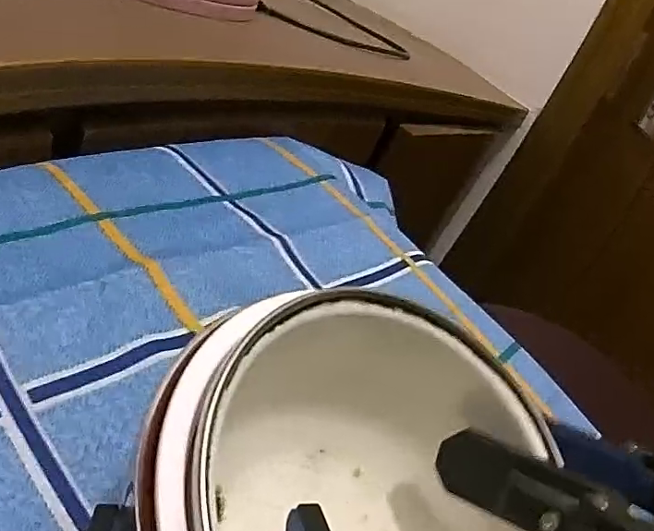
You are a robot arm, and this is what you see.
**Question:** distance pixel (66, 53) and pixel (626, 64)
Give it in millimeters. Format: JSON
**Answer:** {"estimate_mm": 758}

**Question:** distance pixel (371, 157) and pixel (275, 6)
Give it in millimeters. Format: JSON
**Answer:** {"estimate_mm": 196}

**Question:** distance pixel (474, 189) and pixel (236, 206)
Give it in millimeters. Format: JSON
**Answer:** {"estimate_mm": 658}

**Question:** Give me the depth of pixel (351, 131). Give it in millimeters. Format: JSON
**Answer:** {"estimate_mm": 514}

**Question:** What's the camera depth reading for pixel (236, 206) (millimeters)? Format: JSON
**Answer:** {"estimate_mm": 302}

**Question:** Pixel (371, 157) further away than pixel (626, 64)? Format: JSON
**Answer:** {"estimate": false}

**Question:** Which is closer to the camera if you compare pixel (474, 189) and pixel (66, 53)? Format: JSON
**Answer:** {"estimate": "pixel (66, 53)"}

